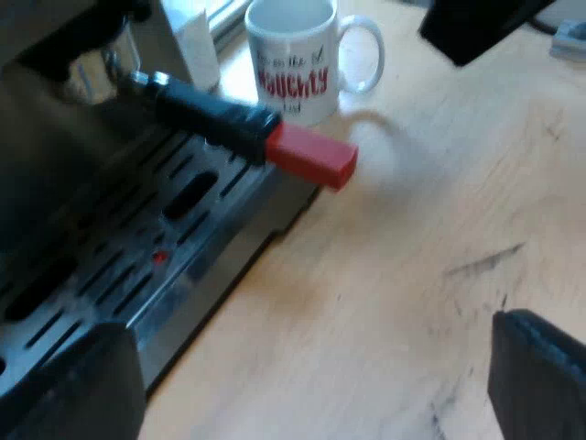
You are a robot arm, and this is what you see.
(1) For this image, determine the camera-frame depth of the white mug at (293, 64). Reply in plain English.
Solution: It's roughly 48.2 cm from the lens.
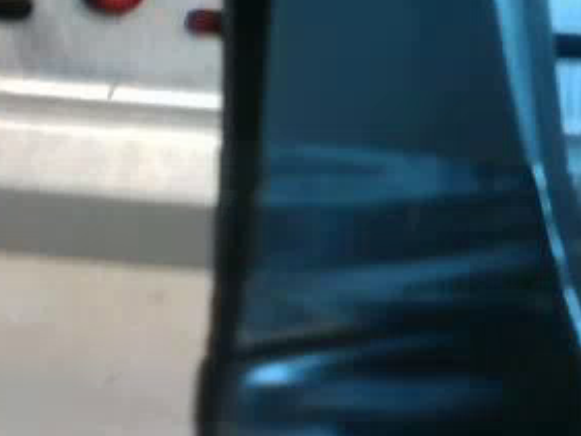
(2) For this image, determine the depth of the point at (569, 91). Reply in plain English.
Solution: It's roughly 18.5 cm from the lens.
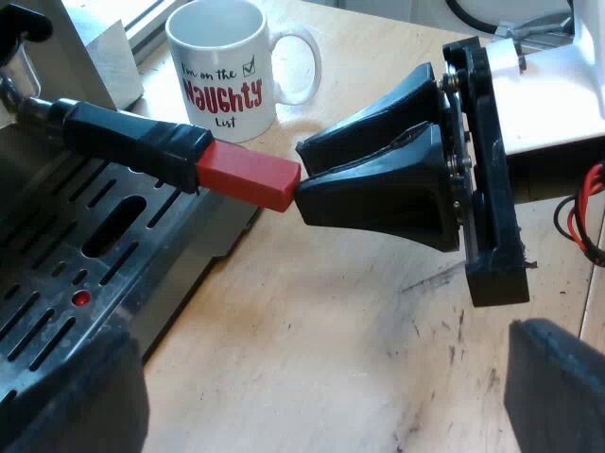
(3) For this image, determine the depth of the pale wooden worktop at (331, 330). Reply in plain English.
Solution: It's roughly 38.5 cm from the lens.
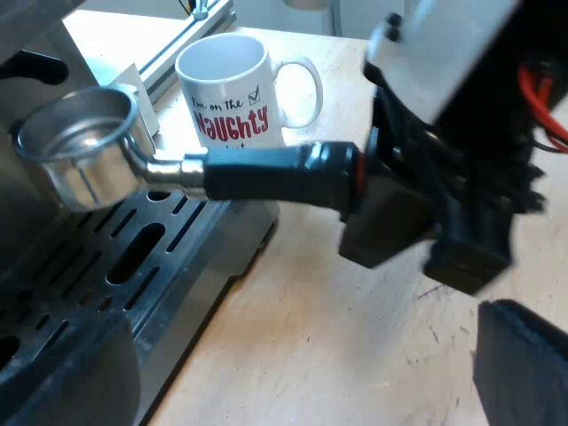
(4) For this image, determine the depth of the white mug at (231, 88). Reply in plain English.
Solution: It's roughly 44.3 cm from the lens.
